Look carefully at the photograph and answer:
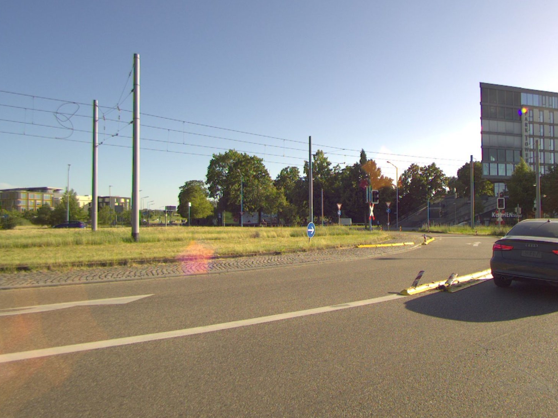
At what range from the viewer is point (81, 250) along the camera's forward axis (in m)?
12.3

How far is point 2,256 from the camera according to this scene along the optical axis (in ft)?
34.3

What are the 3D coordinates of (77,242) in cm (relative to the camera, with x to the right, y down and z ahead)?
(-823, 130, 1617)

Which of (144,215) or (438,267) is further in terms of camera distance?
(144,215)

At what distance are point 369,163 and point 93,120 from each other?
42974mm

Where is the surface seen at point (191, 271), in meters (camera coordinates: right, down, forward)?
(-2.05, 1.42, 9.11)

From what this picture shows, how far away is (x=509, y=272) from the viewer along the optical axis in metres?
6.21

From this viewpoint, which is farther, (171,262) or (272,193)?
(272,193)

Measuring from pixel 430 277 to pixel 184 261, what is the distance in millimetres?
6301

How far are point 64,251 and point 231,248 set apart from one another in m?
4.87

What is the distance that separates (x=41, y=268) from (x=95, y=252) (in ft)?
6.12

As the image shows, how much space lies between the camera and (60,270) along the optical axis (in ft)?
28.8

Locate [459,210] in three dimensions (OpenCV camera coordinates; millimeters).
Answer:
(37493, 329, 75079)

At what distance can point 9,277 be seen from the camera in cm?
817

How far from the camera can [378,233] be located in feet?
69.1

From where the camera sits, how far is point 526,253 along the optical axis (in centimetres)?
617

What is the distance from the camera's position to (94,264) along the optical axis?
9856 millimetres

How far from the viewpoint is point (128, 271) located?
883 cm

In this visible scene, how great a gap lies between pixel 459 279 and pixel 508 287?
93 cm

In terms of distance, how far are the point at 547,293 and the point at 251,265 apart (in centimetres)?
660

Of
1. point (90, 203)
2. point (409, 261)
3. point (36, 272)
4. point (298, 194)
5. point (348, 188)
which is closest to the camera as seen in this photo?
point (36, 272)

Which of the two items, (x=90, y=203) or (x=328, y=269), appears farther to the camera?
(x=90, y=203)

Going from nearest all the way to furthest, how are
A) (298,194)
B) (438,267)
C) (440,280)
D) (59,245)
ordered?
1. (440,280)
2. (438,267)
3. (59,245)
4. (298,194)
